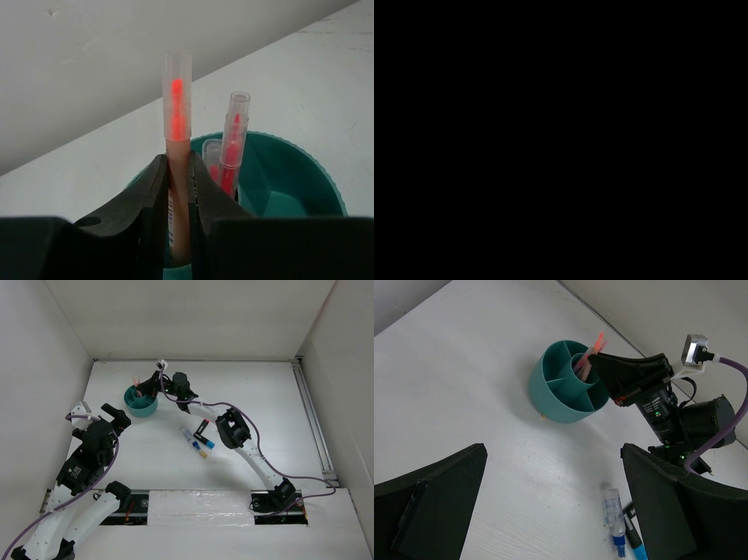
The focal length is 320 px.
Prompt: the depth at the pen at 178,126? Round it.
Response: 5 inches.

